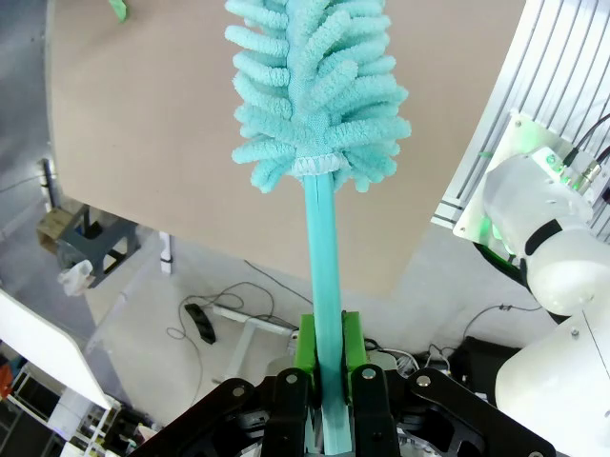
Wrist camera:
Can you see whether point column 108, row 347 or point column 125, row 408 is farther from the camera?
Point column 125, row 408
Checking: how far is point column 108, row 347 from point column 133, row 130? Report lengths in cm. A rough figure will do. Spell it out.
Three hundred fifteen centimetres
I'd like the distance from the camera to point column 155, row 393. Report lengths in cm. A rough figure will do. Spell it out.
Three hundred fourteen centimetres
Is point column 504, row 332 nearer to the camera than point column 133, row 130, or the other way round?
Point column 133, row 130
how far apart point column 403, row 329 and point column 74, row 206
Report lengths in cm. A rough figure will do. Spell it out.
Two hundred eight centimetres
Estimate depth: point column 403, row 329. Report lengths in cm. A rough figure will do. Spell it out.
One hundred seventy-six centimetres
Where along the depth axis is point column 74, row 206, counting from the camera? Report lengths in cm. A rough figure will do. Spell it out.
One hundred eighty-one centimetres
